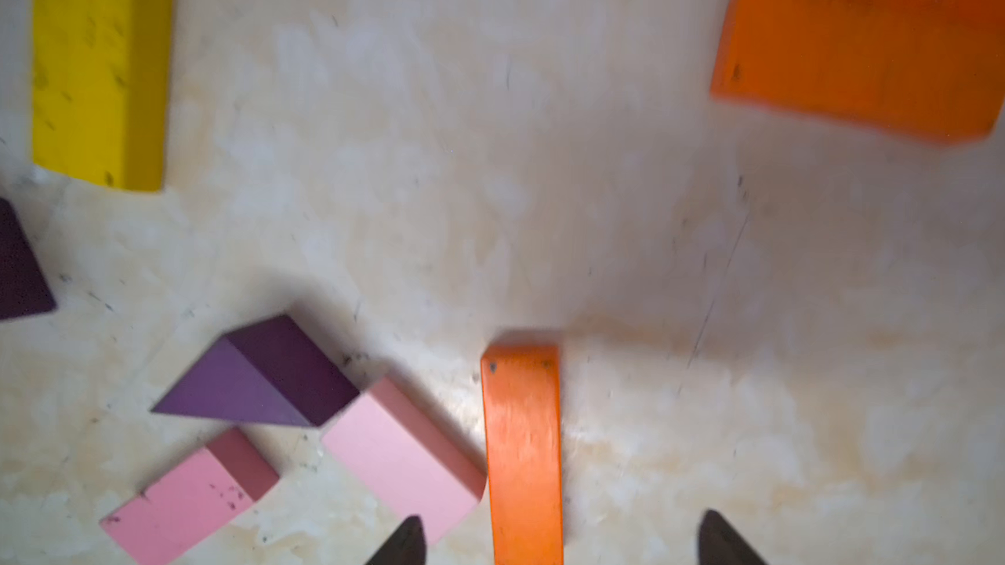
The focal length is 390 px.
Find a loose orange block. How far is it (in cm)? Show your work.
Position in the image: (522, 462)
Edge pixels: (486, 459), (561, 458)
Apparent size = √((561 - 486)² + (459 - 458)²) = 75 px
Real size ≈ 2.9 cm
Depth = focal length · real size / apparent size = 390 · 2.9 / 75 = 15.1 cm
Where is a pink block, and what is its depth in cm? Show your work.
Position in the image: (403, 462)
Edge pixels: (351, 406), (464, 518)
Apparent size = √((464 - 351)² + (518 - 406)²) = 159 px
Real size ≈ 6.0 cm
Depth = focal length · real size / apparent size = 390 · 6.0 / 159 = 14.7 cm
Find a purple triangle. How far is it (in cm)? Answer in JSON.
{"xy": [258, 378], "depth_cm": 13.0}
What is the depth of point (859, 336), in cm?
15.7
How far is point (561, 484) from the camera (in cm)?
15.6
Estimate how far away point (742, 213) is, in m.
0.15
